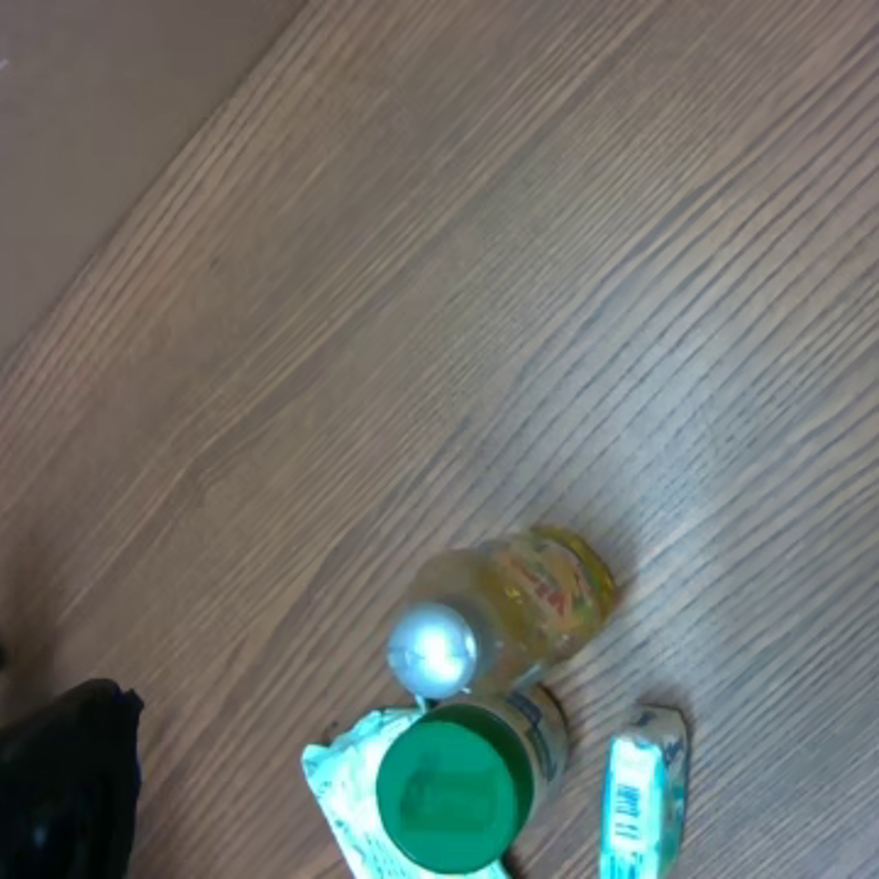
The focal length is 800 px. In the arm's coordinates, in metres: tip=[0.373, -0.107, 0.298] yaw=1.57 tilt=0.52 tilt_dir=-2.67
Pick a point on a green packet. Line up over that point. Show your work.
Green packet: at (650, 758)
Going straight down, the gripper lands at: (714, 528)
Error right in the image ≈ -0.024 m
Error up in the image ≈ -0.097 m
Image right, in the arm's axes = (cos(yaw), sin(yaw)) = (cos(1.57), sin(1.57)) = (0.001, 1.000)
Image up, in the arm's axes = (-sin(yaw), cos(yaw)) = (-1.000, 0.001)
Move = error right × image right + error up × image up = -0.024 × (0.001, 1.000) + (-0.097) × (-1.000, 0.001) = (0.097, -0.024) m
Target = tip + move = (0.373, -0.107) + (0.097, -0.024) = (0.470, -0.131) m
Length of the move = √(0.097² + (-0.024)²) = 0.100 m
Lined up to begin with (within 0.02 m)? 0.100 ≥ 0.02, so no
